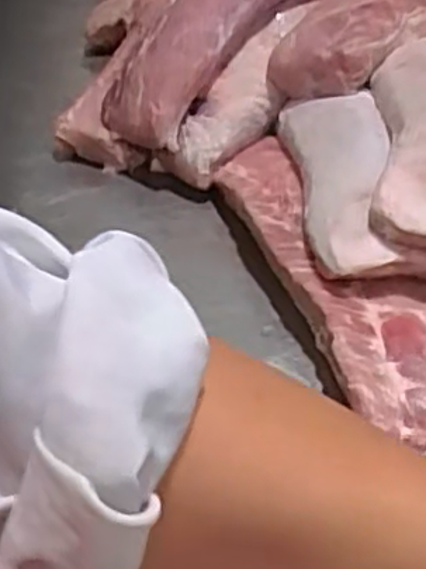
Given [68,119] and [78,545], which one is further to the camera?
[68,119]

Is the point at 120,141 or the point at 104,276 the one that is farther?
the point at 120,141

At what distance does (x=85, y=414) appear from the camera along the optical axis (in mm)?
254

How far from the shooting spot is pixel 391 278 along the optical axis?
731 millimetres

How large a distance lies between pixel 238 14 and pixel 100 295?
752mm

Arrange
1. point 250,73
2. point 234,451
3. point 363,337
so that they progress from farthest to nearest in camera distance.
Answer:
point 250,73
point 363,337
point 234,451

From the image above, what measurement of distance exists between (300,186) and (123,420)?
0.621 metres

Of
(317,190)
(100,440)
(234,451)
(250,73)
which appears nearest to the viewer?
(100,440)

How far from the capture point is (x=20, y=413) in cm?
26.6

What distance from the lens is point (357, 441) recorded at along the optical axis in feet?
0.976

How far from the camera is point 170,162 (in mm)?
976

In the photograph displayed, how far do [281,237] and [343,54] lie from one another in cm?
22.3

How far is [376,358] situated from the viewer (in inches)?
26.44

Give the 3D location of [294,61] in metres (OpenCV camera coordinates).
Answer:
(0.090, -0.247, 0.927)

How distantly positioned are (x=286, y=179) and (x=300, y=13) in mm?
251

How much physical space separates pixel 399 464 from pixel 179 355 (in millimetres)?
93

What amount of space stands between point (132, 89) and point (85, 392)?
786 millimetres

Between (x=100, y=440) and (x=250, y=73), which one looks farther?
(x=250, y=73)

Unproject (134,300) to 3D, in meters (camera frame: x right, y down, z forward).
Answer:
(-0.025, 0.005, 0.279)

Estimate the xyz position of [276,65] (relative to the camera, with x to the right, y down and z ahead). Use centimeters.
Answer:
(7.1, -24.6, 94.4)

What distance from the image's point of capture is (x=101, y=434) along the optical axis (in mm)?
252

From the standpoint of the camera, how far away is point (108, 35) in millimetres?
1296

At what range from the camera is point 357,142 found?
0.795 meters
